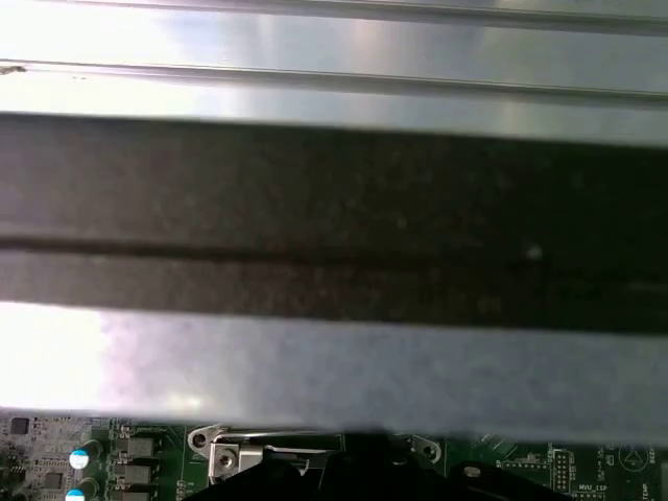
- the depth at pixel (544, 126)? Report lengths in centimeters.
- about 20.9 cm
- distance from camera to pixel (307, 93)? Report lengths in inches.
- about 8.3 in
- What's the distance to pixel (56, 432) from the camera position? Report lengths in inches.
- about 6.6 in
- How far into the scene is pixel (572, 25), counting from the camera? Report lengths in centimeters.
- about 21.0 cm
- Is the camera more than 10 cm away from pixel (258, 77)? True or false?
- true
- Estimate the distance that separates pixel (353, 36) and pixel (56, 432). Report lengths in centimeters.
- about 22.7 cm
